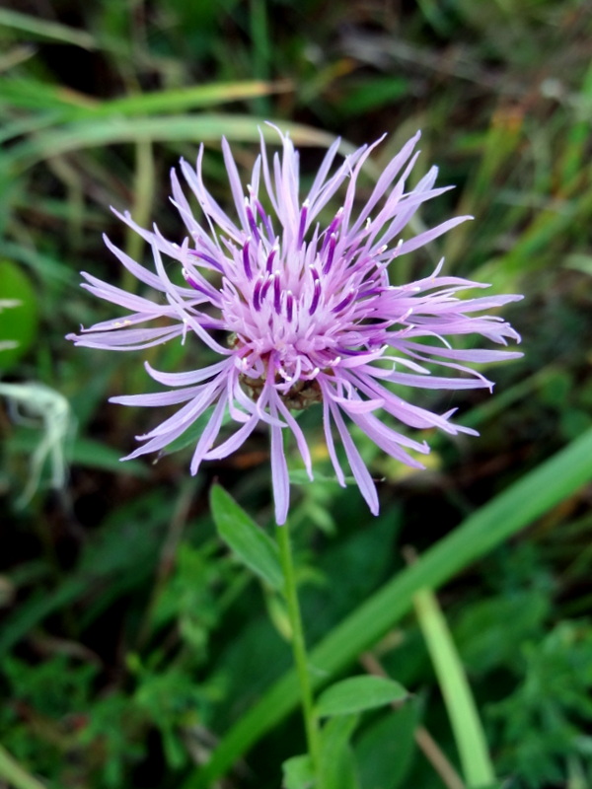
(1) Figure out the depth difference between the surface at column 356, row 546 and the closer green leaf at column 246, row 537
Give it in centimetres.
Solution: 6 centimeters.
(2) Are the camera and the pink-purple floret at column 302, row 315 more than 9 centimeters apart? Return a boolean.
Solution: True
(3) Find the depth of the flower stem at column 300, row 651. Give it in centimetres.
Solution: 14 centimeters.
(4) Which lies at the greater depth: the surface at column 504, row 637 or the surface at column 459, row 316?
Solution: The surface at column 504, row 637.
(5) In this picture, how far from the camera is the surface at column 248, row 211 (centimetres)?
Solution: 14 centimeters.
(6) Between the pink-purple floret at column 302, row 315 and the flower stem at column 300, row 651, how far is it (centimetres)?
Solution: 4 centimeters.
